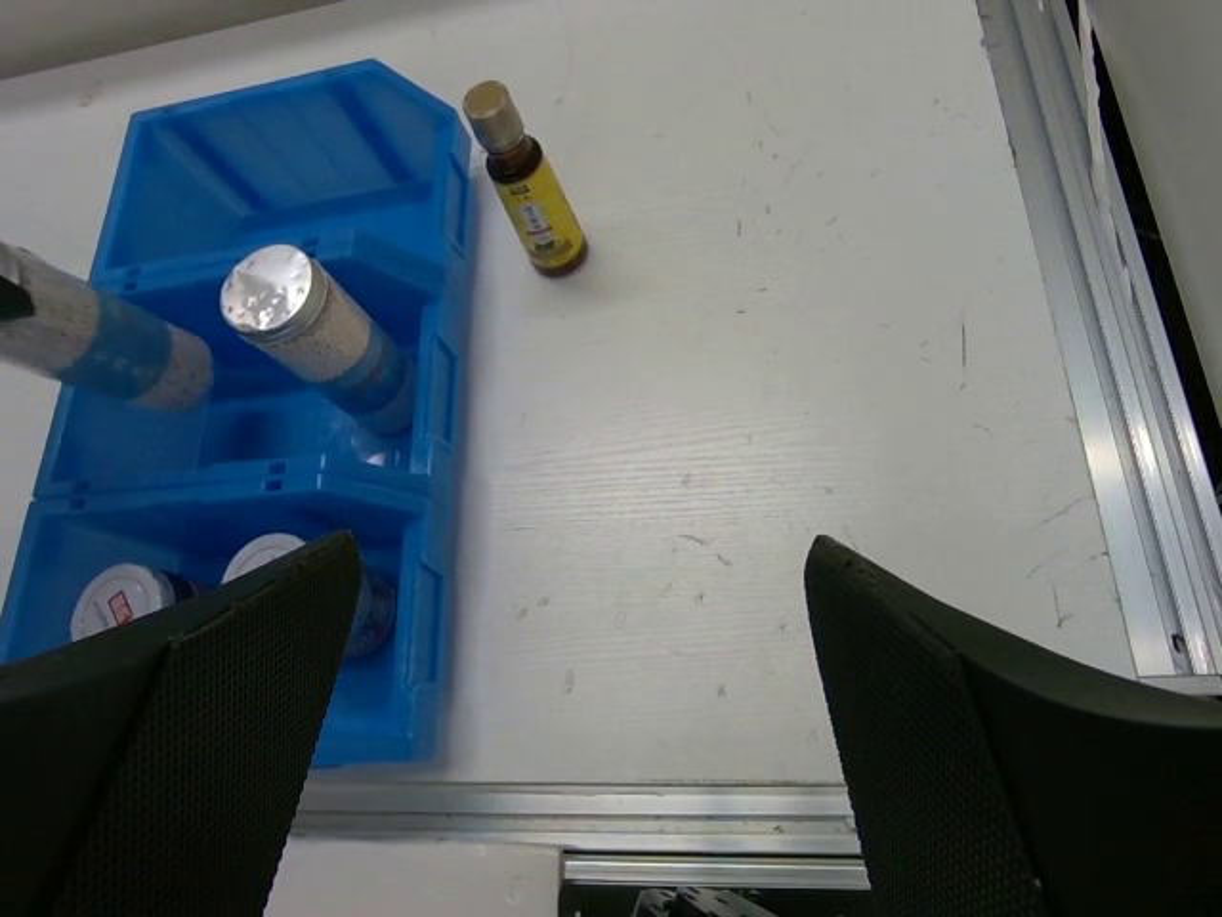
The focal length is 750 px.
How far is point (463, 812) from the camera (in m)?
0.444
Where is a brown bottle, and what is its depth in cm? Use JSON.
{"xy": [527, 190], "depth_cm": 46.9}
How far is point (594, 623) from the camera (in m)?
0.464
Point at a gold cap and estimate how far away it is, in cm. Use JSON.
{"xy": [489, 109], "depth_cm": 41.9}
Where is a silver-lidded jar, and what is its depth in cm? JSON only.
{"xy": [281, 300], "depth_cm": 40.4}
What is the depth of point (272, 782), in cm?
11.3
